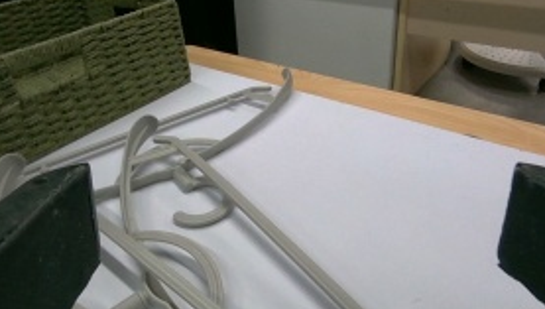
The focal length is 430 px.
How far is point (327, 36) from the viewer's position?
5.556ft

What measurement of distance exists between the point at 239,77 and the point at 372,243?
35.3 cm

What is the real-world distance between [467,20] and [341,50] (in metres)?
0.47

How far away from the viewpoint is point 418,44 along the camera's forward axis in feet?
5.45

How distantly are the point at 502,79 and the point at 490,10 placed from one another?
0.62m

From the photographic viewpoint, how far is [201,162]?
16.54 inches

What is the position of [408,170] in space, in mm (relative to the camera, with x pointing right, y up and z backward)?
(127, -15, -406)

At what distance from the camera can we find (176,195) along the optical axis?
15.82 inches

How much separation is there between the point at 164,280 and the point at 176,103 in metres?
0.30

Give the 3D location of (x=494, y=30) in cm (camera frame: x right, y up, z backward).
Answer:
(68.5, 38.3, -133.2)

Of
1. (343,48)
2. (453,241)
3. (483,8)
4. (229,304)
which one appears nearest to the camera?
(229,304)

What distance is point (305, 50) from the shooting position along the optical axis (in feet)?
5.85

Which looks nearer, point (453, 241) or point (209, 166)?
point (453, 241)

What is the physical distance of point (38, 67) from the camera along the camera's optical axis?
44.5cm

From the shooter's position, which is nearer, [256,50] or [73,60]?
[73,60]

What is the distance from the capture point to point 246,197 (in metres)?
0.38

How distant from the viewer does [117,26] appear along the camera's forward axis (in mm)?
501
